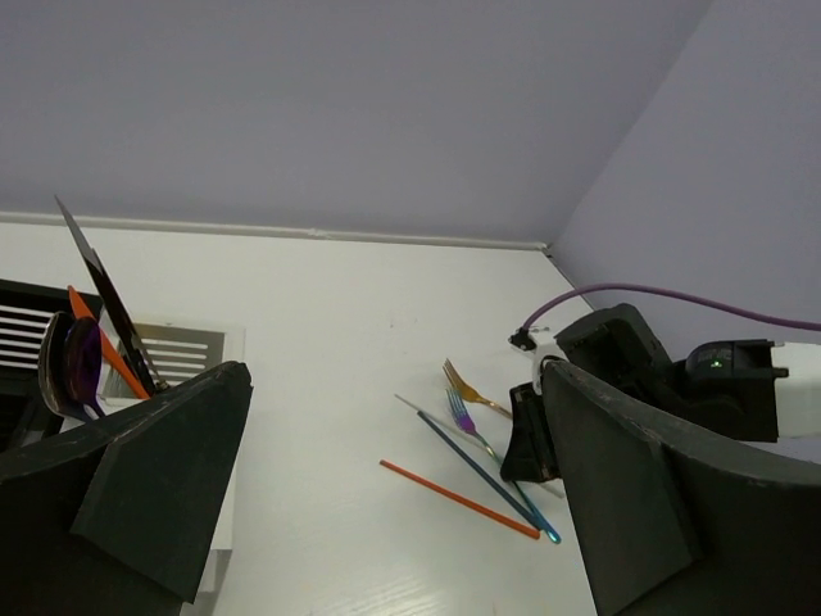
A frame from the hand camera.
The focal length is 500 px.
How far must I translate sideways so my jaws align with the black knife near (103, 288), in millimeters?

left 214 mm

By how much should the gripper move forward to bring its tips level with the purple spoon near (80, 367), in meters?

approx. 0.081 m

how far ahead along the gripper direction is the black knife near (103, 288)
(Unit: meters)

approx. 0.156 m

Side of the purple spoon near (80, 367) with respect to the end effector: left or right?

left

